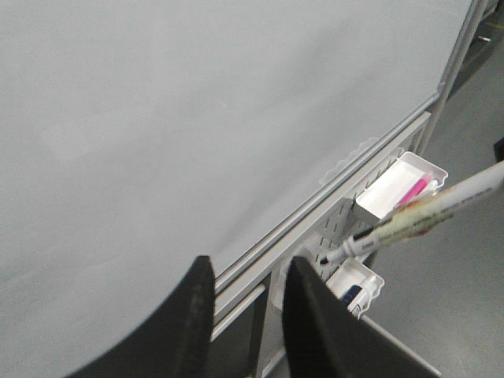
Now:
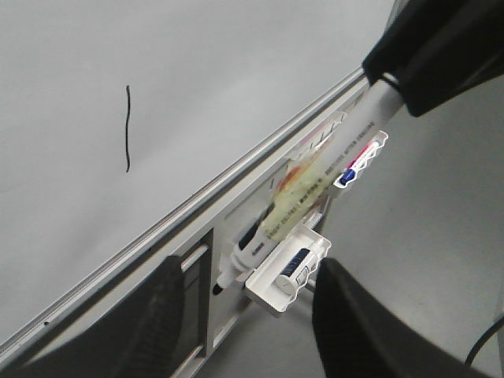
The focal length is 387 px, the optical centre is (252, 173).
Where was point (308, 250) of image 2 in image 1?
[360, 288]
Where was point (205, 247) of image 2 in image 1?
[263, 288]
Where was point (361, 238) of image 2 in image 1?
[412, 269]
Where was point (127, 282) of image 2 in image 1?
hidden
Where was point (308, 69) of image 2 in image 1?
[371, 118]
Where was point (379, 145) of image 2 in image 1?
[439, 184]
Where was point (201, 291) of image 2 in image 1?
[254, 326]
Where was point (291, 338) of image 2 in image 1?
hidden
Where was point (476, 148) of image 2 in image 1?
out of view
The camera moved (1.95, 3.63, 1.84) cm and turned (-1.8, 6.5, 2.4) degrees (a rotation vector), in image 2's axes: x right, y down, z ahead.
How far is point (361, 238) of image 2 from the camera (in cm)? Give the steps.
Match in image 1: (412, 269)
Lens distortion: small
Without the rotation = (412, 269) rotated by (1.8, -6.5, -2.4) degrees = (365, 247)
Parallax in y = 247 - 238 = 9 px, too small to triangulate
Depth by eye ≈ 138.0 cm
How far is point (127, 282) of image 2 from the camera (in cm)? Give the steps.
Match in image 1: hidden, so can't triangulate
Depth by eye ≈ 33.1 cm
